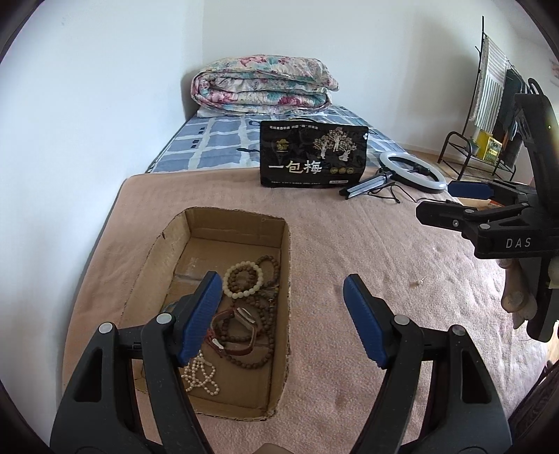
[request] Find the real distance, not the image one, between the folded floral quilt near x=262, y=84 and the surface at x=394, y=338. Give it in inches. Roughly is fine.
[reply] 43 inches
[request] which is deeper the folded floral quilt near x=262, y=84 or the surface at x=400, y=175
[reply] the folded floral quilt near x=262, y=84
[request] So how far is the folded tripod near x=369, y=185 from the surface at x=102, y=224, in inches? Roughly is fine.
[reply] 24 inches
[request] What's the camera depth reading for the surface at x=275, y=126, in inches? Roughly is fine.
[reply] 16 inches
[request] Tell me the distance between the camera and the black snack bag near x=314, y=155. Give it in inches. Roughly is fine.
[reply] 17 inches
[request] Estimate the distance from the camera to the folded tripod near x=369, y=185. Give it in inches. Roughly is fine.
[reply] 19 inches
